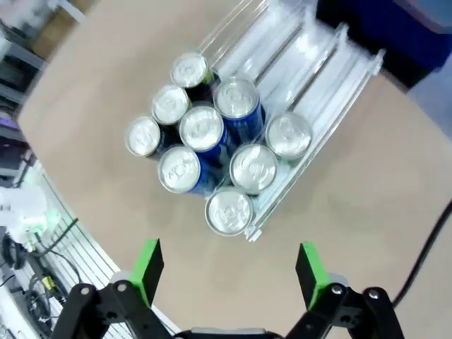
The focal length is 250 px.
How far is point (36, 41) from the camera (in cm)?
125.3
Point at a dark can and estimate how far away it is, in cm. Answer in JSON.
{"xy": [236, 97], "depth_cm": 28.0}
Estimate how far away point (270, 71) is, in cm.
41.3
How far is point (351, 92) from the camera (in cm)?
38.4
